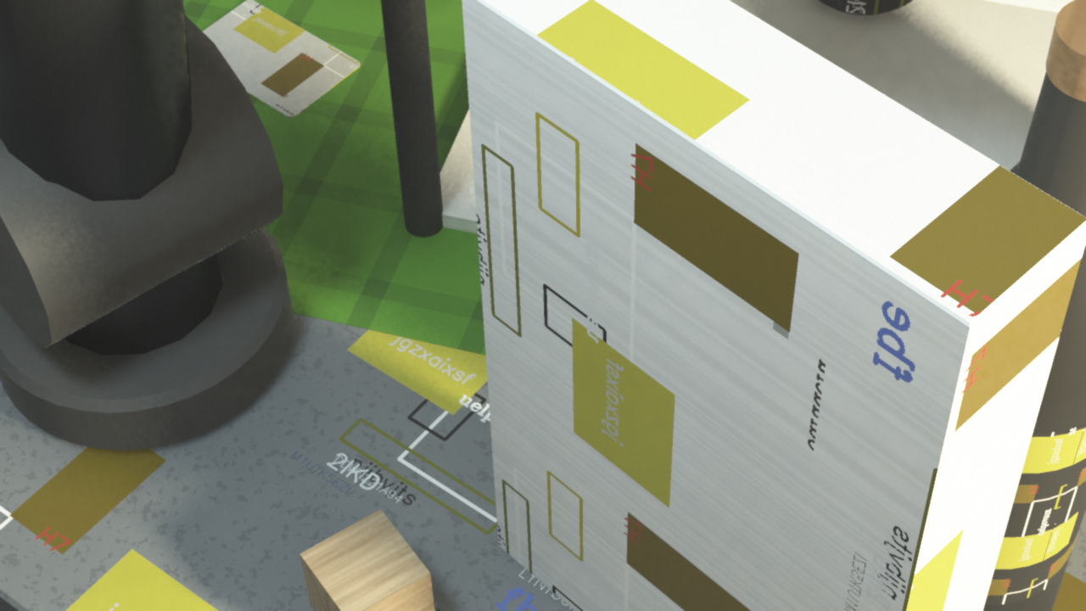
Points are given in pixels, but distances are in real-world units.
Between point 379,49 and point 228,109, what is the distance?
24.9 centimetres

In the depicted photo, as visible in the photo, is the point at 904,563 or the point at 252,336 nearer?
the point at 904,563

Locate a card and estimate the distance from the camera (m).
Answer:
(278, 58), 1.031 m

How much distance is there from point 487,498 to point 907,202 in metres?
0.353

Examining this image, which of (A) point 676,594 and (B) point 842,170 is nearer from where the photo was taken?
(B) point 842,170

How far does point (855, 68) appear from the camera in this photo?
39.54 inches

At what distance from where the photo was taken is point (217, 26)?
1.049 m

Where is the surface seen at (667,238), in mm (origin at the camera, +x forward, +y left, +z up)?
(586, -38, 20)

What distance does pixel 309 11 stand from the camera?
1.057m

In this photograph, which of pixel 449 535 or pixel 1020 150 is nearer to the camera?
pixel 449 535

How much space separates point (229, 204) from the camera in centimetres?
80.7

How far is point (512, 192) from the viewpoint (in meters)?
0.642

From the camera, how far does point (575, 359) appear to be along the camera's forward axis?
2.215 feet

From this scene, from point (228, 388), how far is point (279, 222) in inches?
4.95

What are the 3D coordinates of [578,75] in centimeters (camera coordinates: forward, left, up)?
(57.3, -1.0, 6.8)

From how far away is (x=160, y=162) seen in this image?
2.537 ft

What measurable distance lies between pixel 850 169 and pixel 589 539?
0.257 metres

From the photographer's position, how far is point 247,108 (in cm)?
80.0
